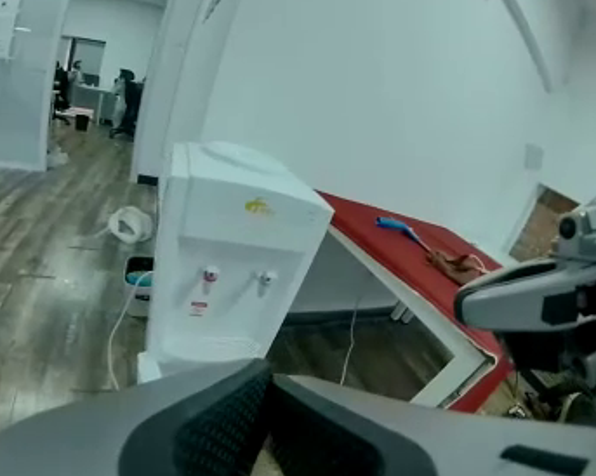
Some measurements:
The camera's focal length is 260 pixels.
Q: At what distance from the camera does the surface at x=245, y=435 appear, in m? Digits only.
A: 0.08
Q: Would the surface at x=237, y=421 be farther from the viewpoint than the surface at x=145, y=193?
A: no
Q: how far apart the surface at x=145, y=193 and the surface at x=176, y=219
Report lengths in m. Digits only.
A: 2.18
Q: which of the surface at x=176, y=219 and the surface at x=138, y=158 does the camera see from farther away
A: surface at x=138, y=158
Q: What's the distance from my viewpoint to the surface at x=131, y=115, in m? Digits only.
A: 3.47
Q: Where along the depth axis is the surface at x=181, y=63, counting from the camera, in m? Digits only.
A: 1.97
